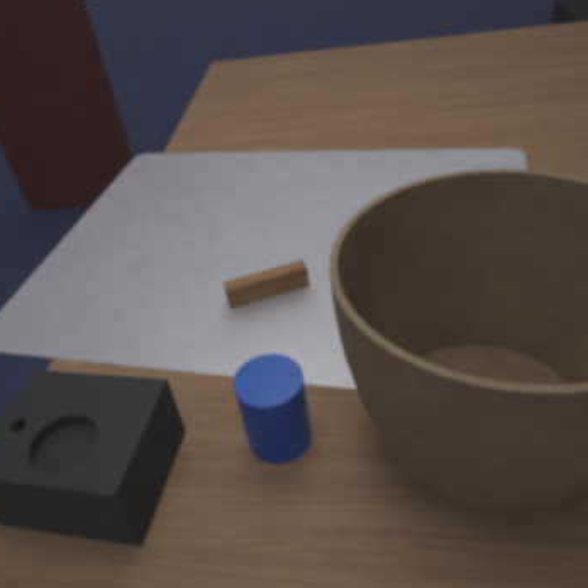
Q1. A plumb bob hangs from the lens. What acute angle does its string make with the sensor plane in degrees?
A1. 40

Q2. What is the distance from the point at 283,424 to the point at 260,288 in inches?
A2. 6.6

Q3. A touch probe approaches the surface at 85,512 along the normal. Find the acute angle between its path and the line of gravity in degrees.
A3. 90

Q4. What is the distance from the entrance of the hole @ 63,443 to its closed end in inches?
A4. 0.3

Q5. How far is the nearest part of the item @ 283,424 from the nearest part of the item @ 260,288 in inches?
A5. 4.7

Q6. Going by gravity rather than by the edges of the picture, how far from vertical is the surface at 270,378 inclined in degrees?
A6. 90

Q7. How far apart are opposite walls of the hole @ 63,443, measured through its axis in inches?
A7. 1.6

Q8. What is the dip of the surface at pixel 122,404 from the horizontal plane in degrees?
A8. 0

